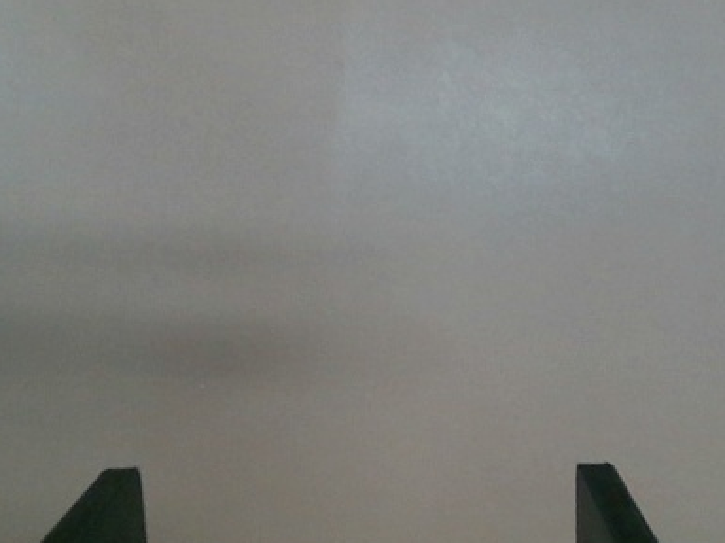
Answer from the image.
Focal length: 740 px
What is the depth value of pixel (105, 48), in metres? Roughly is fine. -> 0.59 metres
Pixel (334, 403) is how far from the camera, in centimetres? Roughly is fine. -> 63 centimetres
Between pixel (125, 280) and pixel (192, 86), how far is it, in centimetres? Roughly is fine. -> 17 centimetres
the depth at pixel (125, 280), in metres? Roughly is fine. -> 0.62 metres
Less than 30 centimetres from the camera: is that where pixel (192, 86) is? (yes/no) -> no
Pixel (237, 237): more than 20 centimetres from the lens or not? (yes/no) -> yes
